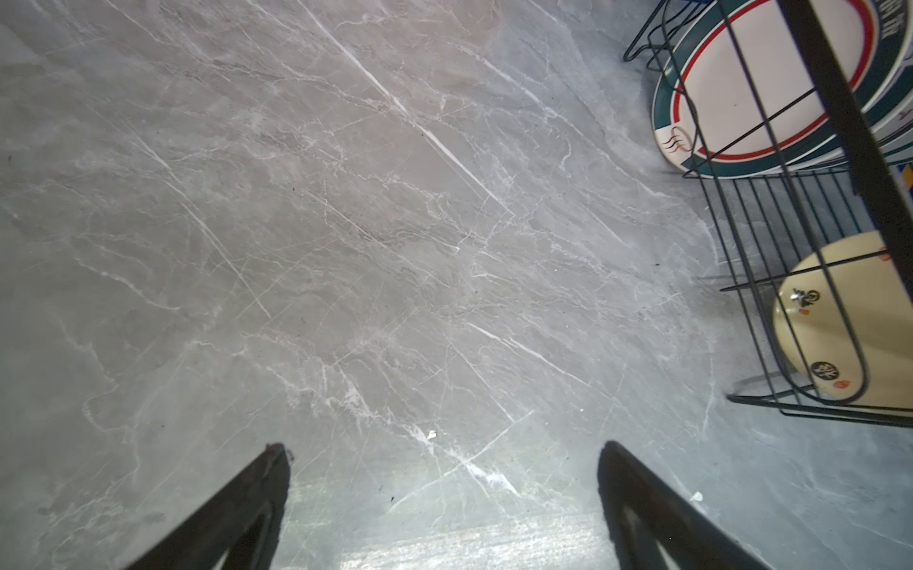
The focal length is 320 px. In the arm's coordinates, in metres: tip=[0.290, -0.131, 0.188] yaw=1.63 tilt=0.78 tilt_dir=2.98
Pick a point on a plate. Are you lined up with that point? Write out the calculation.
Plate: at (822, 355)
Where the gripper would land, going straight down: (397, 414)
Offset right in the image: about 0.413 m
Offset up in the image: about 0.043 m
Image right, in the arm's axes = (cos(yaw), sin(yaw)) = (cos(1.63), sin(1.63)) = (-0.059, 0.998)
Image up, in the arm's axes = (-sin(yaw), cos(yaw)) = (-0.998, -0.059)
Move = offset right * image right + offset up * image up = 0.413 * (-0.059, 0.998) + 0.043 * (-0.998, -0.059) = (-0.067, 0.410) m
New position = tip + move = (0.290, -0.131) + (-0.067, 0.410) = (0.223, 0.279) m
Length of the move = sqrt((-0.067)^2 + 0.410^2) = 0.415 m
Lined up (within 0.02 m)? 0.415 >= 0.02, so no
